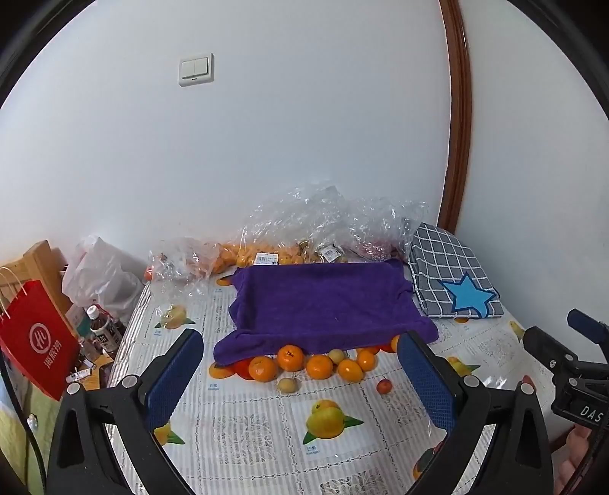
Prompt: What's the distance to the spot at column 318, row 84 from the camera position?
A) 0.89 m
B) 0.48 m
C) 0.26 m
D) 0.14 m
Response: B

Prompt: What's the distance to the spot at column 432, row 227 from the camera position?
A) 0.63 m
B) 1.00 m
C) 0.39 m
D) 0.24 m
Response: A

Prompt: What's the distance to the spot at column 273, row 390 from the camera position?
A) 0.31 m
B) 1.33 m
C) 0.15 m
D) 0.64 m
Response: A

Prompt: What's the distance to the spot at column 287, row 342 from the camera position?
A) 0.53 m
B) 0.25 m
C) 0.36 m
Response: C

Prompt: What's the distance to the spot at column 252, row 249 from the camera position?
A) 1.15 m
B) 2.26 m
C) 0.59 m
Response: C

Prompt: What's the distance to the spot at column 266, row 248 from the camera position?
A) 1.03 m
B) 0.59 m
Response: B

